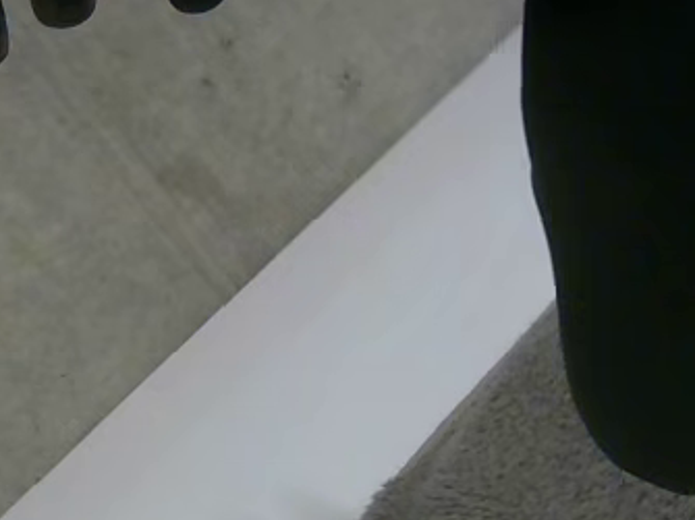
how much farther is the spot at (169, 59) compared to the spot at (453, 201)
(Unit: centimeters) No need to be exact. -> 11 centimetres
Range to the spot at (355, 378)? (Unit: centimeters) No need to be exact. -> 45 centimetres
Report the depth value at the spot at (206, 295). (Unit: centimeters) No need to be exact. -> 69 centimetres
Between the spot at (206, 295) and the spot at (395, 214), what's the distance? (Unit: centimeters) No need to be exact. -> 18 centimetres
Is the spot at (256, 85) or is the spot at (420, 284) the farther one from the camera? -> the spot at (256, 85)
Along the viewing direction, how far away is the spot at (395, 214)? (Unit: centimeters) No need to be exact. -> 62 centimetres
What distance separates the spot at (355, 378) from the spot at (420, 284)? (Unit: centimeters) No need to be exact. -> 8 centimetres
